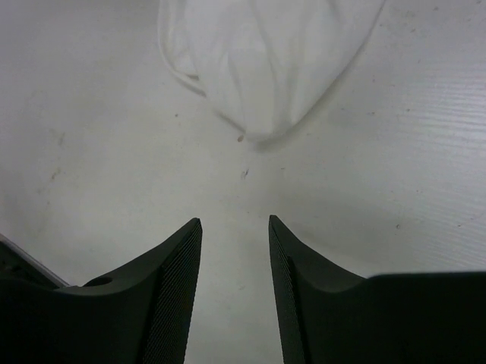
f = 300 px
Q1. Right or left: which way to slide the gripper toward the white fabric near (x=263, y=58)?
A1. Should be right.

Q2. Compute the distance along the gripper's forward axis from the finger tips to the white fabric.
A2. Around 0.132 meters to go.

